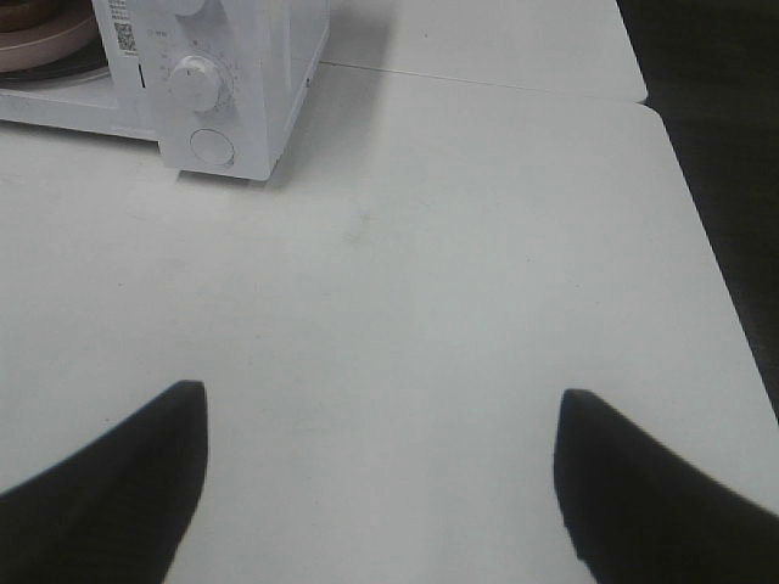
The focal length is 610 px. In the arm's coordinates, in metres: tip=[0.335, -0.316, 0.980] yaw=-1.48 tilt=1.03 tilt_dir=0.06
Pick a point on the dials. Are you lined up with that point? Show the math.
Dials: pixel (194, 83)
Going straight down, the gripper lands: below the picture
Offset right in the picture ~ -0.128 m
Offset up in the picture ~ 0.336 m
Picture right, in the arm's axes = (cos(yaw), sin(yaw)) = (cos(-1.48), sin(-1.48)) = (0.091, -0.996)
Picture up, in the arm's axes = (-sin(yaw), cos(yaw)) = (0.996, 0.091)
Move = offset right * picture right + offset up * picture up = -0.128 * (0.091, -0.996) + 0.336 * (0.996, 0.091) = (0.323, 0.158) m
Target = tip + move = (0.335, -0.316) + (0.323, 0.158) = (0.658, -0.158) m
Distance to move = sqrt(0.323**2 + 0.158**2) = 0.360 m
Lined up (within 0.02 m)? 0.360 >= 0.02, so no
